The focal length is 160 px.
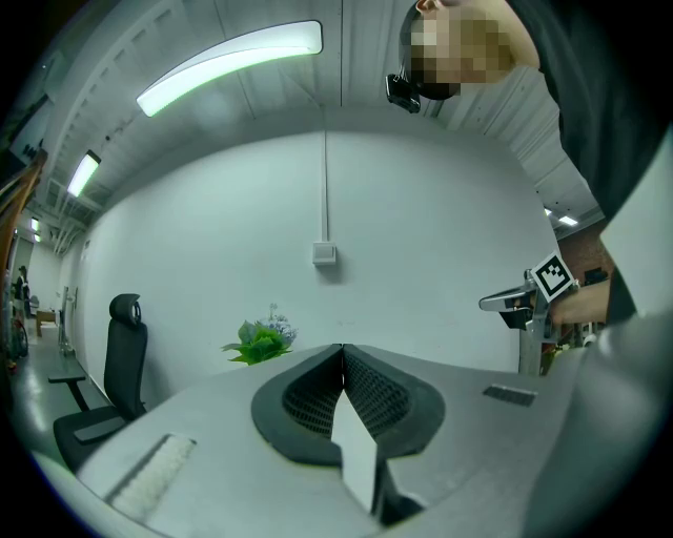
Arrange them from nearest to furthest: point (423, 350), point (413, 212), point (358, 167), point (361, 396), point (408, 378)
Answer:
point (408, 378)
point (361, 396)
point (423, 350)
point (413, 212)
point (358, 167)

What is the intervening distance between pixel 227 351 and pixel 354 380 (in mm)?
671

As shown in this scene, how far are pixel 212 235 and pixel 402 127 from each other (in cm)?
142.6

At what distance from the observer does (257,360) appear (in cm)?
33.2

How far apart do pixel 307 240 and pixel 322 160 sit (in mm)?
498

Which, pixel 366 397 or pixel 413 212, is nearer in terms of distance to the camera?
pixel 366 397

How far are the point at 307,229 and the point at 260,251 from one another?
0.727ft

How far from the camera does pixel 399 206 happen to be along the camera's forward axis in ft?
2.287

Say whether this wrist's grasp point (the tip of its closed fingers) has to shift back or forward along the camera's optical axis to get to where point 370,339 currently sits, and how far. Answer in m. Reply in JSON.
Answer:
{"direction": "forward", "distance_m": 0.436}

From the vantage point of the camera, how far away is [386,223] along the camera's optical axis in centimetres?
67.1

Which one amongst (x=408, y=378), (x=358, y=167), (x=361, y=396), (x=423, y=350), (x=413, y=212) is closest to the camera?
(x=408, y=378)

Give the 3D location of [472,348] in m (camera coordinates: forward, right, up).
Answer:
(0.526, 0.592, -0.349)

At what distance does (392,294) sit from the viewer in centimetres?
59.0

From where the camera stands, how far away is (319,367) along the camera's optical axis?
0.080 meters

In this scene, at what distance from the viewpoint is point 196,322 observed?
542mm

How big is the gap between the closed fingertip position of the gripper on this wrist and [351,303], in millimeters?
480

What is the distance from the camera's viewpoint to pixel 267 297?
580mm

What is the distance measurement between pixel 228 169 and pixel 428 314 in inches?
51.78

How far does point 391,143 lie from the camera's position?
83.0 centimetres

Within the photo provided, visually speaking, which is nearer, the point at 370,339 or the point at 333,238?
the point at 370,339

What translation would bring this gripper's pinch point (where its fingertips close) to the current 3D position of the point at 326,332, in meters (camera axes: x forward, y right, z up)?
(0.442, -0.047, -0.179)

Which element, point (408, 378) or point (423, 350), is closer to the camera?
point (408, 378)

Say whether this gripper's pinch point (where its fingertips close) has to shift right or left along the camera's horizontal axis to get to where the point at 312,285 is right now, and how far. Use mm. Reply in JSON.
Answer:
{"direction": "left", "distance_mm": 101}

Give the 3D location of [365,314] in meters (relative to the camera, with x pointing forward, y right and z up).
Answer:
(0.570, 0.104, -0.171)

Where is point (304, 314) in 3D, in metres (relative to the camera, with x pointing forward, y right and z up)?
(0.567, -0.121, -0.170)

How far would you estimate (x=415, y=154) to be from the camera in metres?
0.808

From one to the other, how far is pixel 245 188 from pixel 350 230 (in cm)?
60.8
